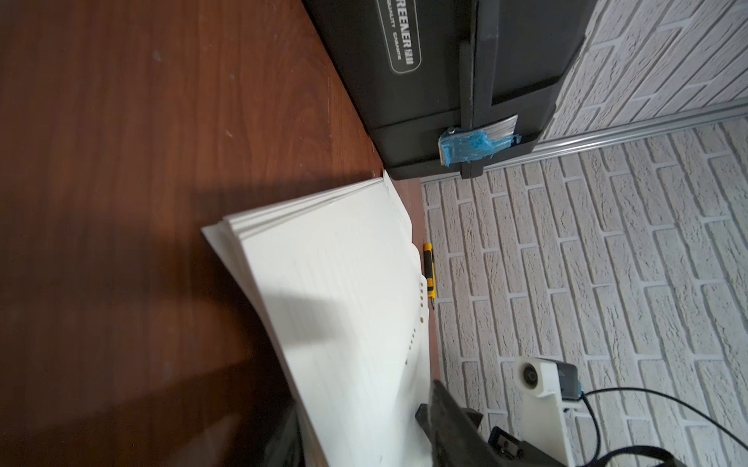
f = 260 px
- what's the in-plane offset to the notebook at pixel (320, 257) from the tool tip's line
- Left by 0.9 inches; up by 1.1 inches
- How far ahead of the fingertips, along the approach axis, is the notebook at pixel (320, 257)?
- Roughly 1.7 inches
